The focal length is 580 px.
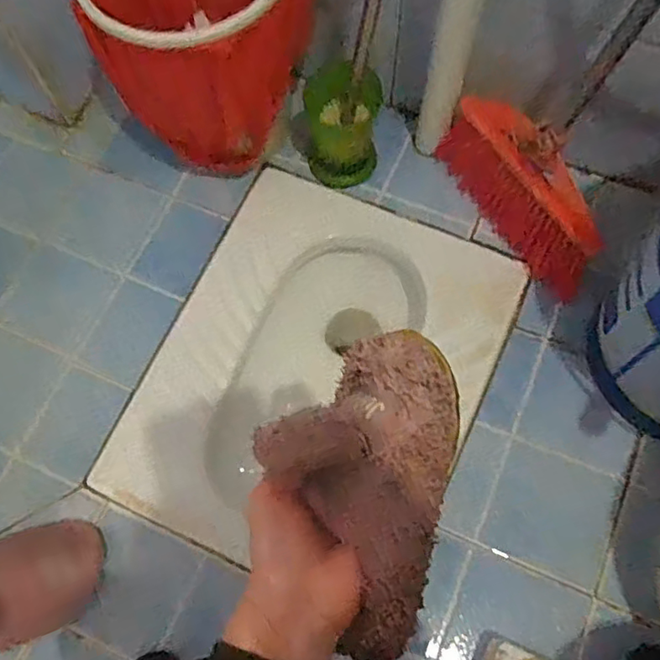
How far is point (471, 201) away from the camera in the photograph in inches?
34.75

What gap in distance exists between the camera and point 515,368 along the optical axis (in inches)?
31.52

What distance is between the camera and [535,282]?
82.8cm

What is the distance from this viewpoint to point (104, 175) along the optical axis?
3.061 feet

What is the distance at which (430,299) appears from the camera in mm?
856

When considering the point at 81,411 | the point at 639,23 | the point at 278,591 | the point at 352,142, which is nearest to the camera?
the point at 278,591

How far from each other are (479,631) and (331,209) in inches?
23.90

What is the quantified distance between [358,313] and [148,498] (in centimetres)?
45.5

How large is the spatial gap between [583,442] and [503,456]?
0.351 feet

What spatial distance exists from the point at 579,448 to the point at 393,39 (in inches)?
24.21

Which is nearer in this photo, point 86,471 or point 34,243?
point 86,471

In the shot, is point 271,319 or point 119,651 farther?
point 271,319

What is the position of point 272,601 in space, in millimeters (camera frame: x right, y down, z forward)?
(-29, 138, 281)

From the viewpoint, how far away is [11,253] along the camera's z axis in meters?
0.89

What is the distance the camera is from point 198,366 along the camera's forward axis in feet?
2.63

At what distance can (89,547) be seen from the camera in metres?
0.70

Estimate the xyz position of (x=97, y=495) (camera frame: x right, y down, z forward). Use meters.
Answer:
(-0.304, 0.216, 0.732)

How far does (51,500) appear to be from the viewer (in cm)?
72.5

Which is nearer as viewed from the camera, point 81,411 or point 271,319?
point 81,411

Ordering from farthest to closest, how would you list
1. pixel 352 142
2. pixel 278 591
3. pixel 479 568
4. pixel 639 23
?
pixel 352 142 → pixel 479 568 → pixel 639 23 → pixel 278 591

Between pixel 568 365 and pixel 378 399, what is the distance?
21.80 inches

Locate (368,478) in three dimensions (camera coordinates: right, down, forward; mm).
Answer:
(20, 80, 306)

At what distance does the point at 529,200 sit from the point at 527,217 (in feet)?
0.08
